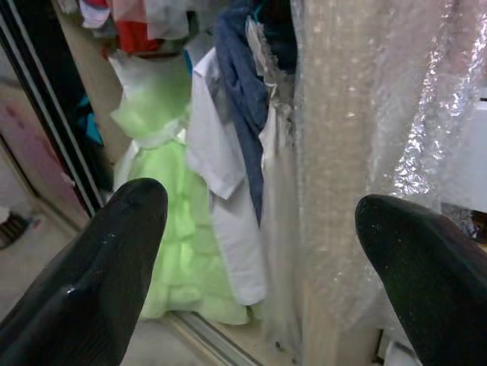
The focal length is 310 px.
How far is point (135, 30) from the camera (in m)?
0.484
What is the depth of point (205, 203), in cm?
57.4
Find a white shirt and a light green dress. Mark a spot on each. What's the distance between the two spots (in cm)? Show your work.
White shirt: at (214, 152), depth ≈ 45.8 cm
Light green dress: at (160, 142), depth ≈ 68.2 cm
Difference in the image plane ≈ 14.9 cm
Depth difference = 68.2 − 45.8 = 22.4 cm
Straight-line distance = √(difference in the image plane² + depth difference²) = √(14.9² + 22.4²) = 26.9 cm
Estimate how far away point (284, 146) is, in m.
0.388
